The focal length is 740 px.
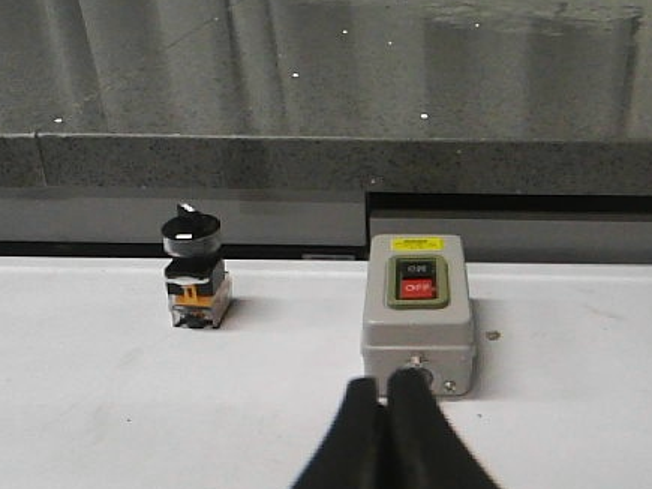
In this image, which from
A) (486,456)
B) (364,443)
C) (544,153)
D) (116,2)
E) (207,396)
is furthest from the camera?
(116,2)

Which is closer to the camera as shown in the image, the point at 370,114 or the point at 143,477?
the point at 143,477

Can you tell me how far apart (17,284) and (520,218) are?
355mm

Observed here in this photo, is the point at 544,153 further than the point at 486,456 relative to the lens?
Yes

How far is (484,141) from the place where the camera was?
0.477 metres

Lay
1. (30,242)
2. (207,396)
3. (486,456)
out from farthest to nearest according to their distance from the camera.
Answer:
1. (30,242)
2. (207,396)
3. (486,456)

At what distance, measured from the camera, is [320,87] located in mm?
611

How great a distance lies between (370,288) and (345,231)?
5.29 inches

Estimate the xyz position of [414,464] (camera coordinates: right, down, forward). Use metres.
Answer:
(0.010, 0.025, 0.085)

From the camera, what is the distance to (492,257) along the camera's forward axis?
533mm

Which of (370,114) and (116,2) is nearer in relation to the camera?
(370,114)

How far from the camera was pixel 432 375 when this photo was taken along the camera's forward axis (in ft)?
1.273

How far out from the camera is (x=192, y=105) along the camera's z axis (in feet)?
1.875

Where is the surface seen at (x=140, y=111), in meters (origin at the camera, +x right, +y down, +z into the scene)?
(-0.137, -0.099, 0.559)

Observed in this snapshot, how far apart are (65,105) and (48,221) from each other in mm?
91

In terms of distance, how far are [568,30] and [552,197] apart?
0.353 m

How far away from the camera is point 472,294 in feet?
1.608

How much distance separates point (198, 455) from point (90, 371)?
10.3cm

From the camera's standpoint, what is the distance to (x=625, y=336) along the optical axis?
1.438ft

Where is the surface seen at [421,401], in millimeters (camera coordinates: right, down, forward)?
(13, 21, 101)

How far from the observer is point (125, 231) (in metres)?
0.561

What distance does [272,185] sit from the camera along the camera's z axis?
1.681 ft

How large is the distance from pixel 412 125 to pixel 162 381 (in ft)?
0.780
